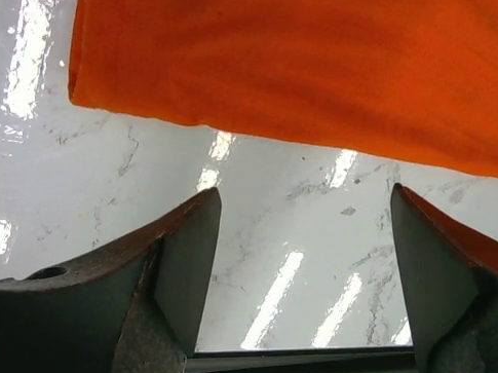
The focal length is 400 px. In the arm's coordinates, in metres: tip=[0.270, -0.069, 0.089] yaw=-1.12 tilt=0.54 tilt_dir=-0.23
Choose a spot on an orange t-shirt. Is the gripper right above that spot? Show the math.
Orange t-shirt: at (451, 33)
Where the gripper would land: (254, 122)
Offset right in the picture ≈ 0.118 m
Offset up in the picture ≈ 0.039 m
Picture right, in the arm's axes = (cos(yaw), sin(yaw)) = (cos(-1.12), sin(-1.12)) = (0.436, -0.900)
Picture up, in the arm's axes = (-sin(yaw), cos(yaw)) = (0.900, 0.436)
Move = offset right × picture right + offset up × picture up = 0.118 × (0.436, -0.900) + 0.039 × (0.900, 0.436) = (0.087, -0.089) m
Goal = tip + move = (0.270, -0.069) + (0.087, -0.089) = (0.357, -0.158) m
Distance to move = √(0.087² + (-0.089)²) = 0.124 m
Lined up (within 0.02 m)? 0.124 ≥ 0.02, so no
